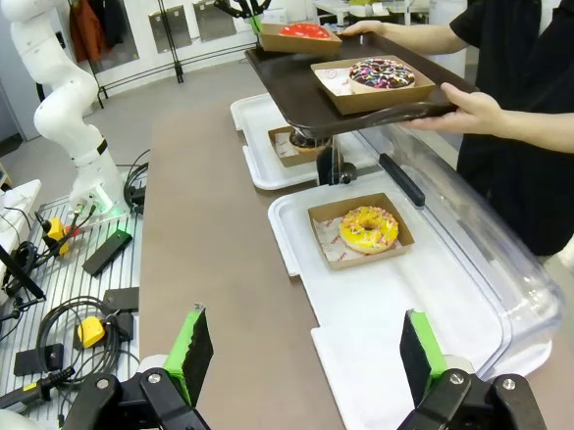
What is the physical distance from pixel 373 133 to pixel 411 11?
318.7 centimetres

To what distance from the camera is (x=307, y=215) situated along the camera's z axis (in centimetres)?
63.4

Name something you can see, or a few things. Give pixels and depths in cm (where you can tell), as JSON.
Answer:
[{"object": "yellow donut", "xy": [368, 227], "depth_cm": 57.1}, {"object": "dark serving tray", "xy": [297, 87]}, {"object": "sprinkled donut", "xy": [384, 71]}, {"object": "person", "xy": [543, 93], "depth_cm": 45.5}]

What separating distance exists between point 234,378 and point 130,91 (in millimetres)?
4112

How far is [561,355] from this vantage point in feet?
1.223

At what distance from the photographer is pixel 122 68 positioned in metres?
3.630

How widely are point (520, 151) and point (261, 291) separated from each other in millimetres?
519

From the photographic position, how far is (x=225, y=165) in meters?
0.815

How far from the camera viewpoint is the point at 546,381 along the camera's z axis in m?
0.353

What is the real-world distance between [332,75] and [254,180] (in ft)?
0.967

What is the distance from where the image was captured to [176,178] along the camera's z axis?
0.802 m

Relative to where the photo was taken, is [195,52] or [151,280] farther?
[195,52]

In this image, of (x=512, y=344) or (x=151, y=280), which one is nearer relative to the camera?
(x=512, y=344)

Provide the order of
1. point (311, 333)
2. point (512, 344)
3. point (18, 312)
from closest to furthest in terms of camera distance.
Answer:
point (512, 344) < point (311, 333) < point (18, 312)

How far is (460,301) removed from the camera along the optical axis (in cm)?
46.8

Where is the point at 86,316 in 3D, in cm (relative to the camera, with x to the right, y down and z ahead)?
(-45.7, 23.1, 70.0)

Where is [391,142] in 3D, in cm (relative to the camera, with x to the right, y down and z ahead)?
(14.1, -9.9, 46.3)

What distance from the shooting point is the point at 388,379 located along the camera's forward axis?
0.402 metres
